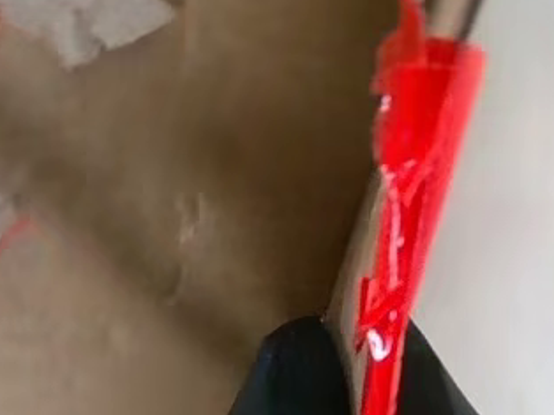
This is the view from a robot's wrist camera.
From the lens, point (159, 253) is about 0.102 metres away.
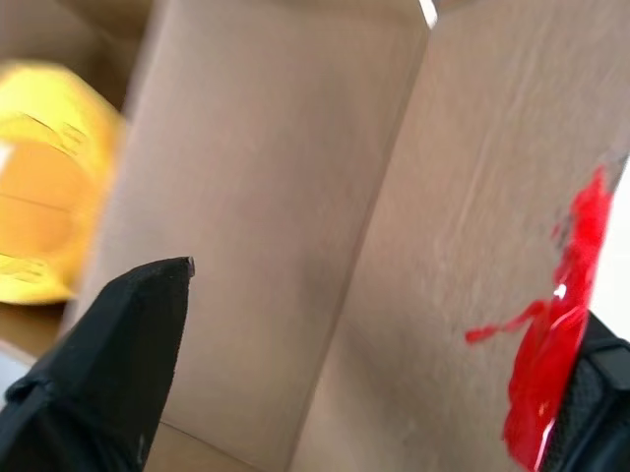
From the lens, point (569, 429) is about 0.064 metres away.
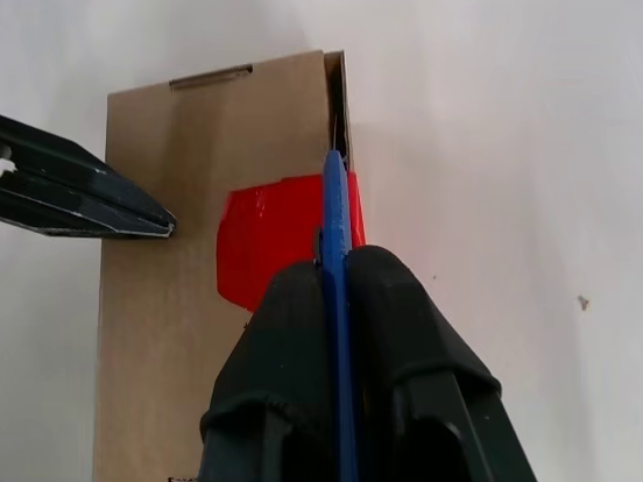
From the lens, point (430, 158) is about 0.221 metres away.
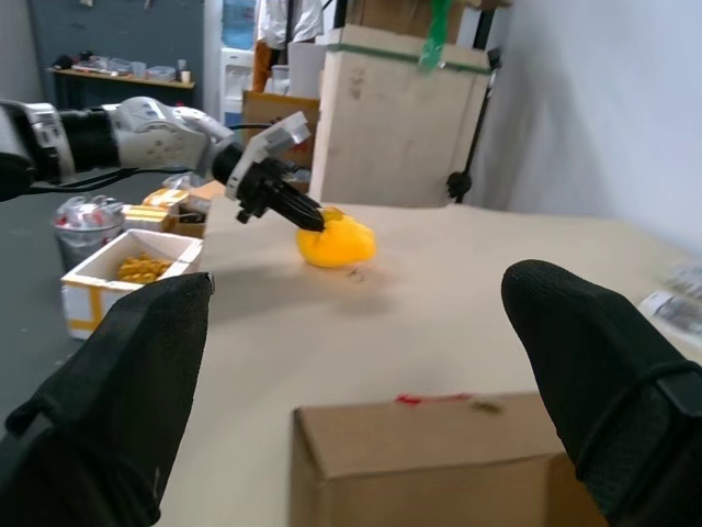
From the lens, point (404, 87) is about 0.992 metres away.
